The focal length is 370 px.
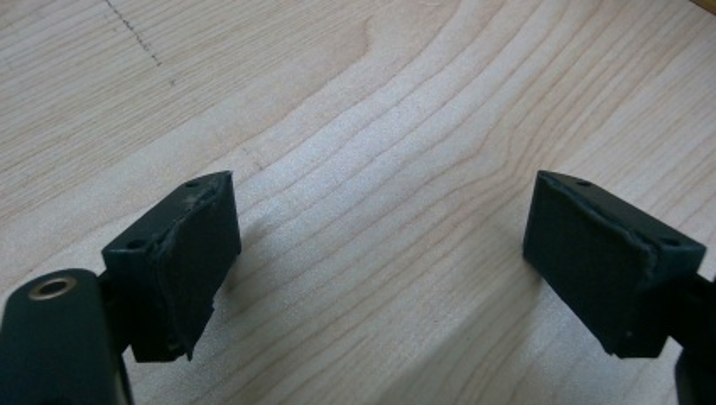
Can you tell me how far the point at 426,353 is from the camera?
0.294ft

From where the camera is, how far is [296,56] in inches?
5.07

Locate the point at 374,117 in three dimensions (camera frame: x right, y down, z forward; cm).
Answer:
(0.5, -2.8, 11.8)

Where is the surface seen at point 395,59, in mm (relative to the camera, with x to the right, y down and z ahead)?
(13, -50, 129)

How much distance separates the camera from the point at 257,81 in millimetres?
124

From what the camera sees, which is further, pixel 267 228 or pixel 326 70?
pixel 326 70

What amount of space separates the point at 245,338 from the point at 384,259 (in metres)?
0.040

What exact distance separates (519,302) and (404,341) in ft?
0.104

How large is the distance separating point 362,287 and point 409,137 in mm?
49

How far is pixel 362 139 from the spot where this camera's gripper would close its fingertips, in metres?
0.024

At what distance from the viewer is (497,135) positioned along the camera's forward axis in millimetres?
116

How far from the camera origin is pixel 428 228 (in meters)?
0.103

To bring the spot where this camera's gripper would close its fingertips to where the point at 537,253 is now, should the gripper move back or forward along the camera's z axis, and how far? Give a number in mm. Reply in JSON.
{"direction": "back", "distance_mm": 24}

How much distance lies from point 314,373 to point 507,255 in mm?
59

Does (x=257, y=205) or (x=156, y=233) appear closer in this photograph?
(x=156, y=233)

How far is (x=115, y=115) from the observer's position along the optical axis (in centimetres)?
11.7

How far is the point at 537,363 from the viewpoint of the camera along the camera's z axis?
89mm

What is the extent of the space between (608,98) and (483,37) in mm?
47

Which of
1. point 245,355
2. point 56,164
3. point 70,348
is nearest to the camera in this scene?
point 70,348

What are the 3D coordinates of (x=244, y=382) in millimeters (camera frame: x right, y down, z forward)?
(-27, 42, 86)

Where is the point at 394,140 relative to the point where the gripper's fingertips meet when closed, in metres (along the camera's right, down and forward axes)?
(0.001, -0.021, 0.003)

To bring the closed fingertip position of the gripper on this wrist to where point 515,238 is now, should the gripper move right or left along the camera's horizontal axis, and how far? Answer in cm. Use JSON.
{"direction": "right", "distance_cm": 3.4}

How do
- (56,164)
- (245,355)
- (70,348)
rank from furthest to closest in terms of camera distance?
(56,164) > (245,355) > (70,348)

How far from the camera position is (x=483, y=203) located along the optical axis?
10.6 cm

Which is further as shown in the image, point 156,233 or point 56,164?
point 56,164

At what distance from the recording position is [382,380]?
0.285ft

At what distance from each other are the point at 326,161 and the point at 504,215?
2.13 inches
